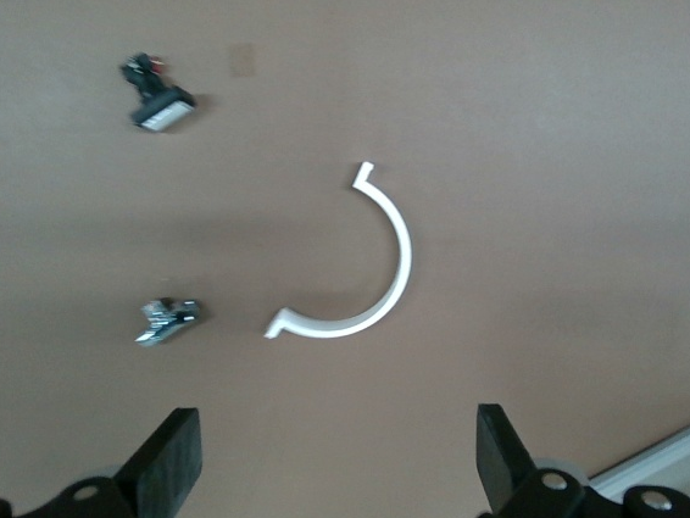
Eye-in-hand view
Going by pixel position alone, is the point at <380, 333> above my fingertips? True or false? True.
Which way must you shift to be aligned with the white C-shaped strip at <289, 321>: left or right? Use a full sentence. Aligning the TCP with the white C-shaped strip at <289, 321> requires a shift to the left.
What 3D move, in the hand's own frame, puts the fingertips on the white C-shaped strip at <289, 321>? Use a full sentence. In the end effector's own frame, reaching the white C-shaped strip at <289, 321> takes a move of 6.9 cm to the left, 4.5 cm down and 29.4 cm forward.
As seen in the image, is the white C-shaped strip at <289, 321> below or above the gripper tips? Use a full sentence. In the image, the white C-shaped strip at <289, 321> is above the gripper tips.
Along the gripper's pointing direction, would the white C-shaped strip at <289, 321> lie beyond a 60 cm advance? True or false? False.
